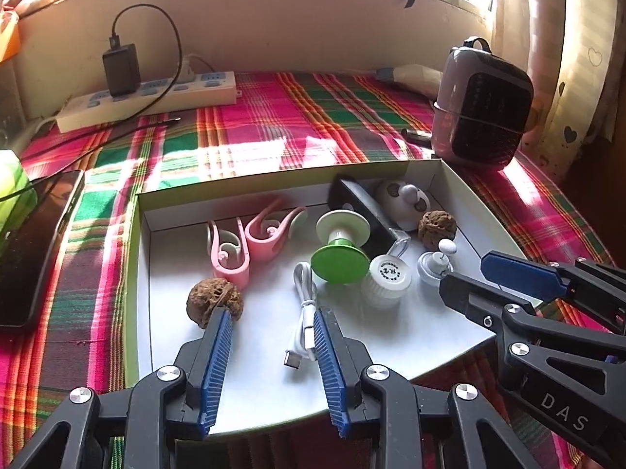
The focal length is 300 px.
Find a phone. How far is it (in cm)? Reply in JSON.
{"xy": [16, 276], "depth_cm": 16.0}
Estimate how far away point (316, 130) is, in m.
0.310
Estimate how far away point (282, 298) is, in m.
0.170
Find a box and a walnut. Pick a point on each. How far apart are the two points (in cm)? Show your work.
Box: pixel (416, 337), depth ~ 15.2 cm
Walnut: pixel (213, 291), depth ~ 14.5 cm
Offset in the image plane ~ 11.7 cm
Depth offset = 15.2 - 14.5 = 0.7 cm
Total distance = sqrt(offset in the image plane**2 + depth offset**2) = sqrt(11.7**2 + 0.7**2) = 11.7 cm
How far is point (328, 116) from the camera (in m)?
0.341
